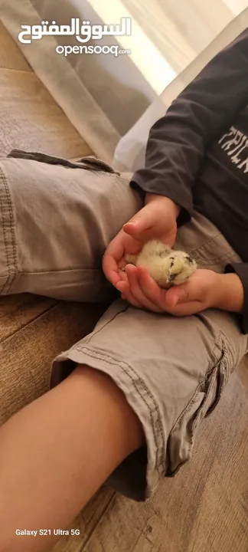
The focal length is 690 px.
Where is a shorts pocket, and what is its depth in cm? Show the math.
Location: (196, 413)
Edge pixels: (165, 474), (228, 352)
Size in the image = √((228 − 165)² + (474 − 352)²) = 137 px
True size ≈ 13.0 cm
Depth = focal length × true size / size in the image = 690 × 13.0 / 137 = 65.5 cm
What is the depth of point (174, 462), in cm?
63.9
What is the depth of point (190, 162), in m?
0.80
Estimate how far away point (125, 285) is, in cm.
68.7
